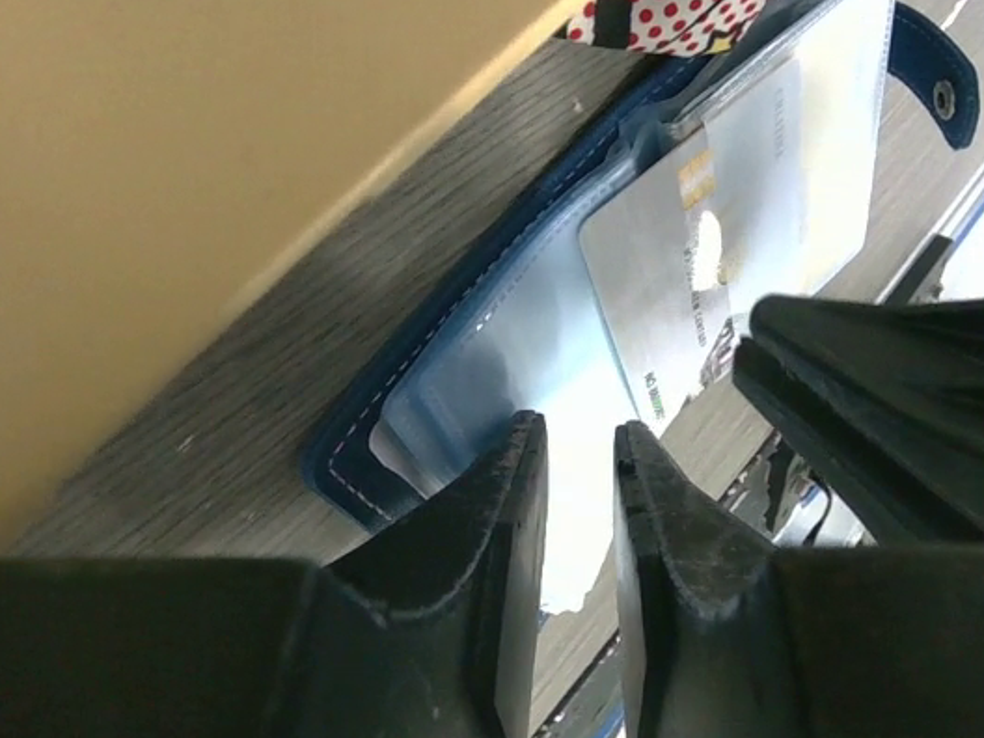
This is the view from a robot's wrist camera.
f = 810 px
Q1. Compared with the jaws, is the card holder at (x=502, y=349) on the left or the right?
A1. The card holder at (x=502, y=349)? left.

